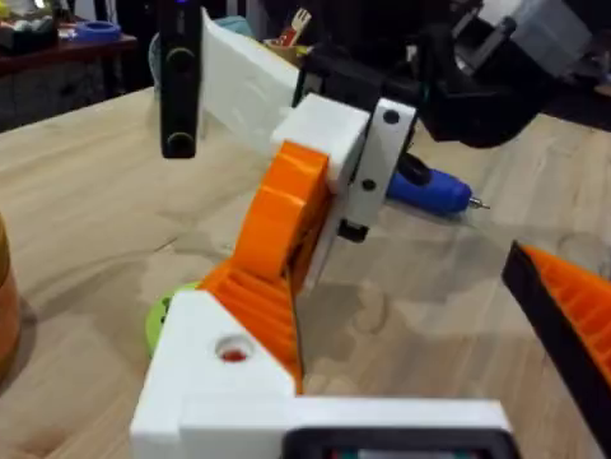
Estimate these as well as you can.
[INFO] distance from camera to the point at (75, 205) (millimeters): 462
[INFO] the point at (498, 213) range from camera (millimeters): 559
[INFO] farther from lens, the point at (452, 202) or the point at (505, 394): point at (452, 202)
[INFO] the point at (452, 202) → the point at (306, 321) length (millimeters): 239
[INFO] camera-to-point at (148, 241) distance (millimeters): 431
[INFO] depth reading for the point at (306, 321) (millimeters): 377
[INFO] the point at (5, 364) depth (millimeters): 291
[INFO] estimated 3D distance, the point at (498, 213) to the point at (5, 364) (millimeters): 510
